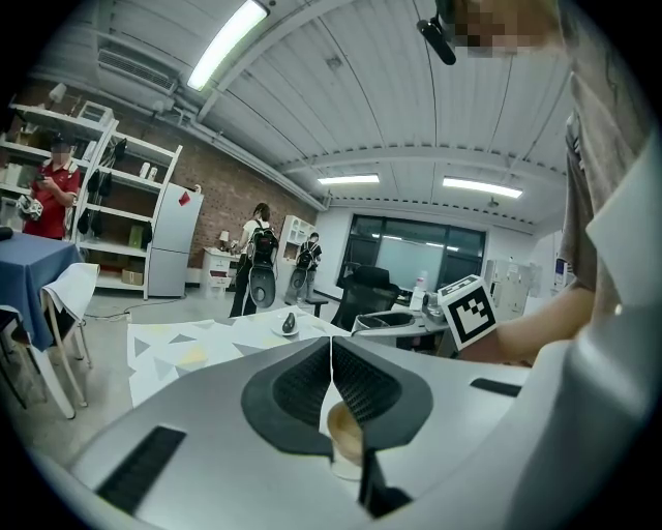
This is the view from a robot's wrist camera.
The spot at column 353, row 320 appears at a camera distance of 4.3 feet.
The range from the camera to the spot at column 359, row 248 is 14.3 feet.
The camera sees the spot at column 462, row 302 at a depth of 0.5 feet.
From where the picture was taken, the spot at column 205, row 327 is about 1.3 feet away.
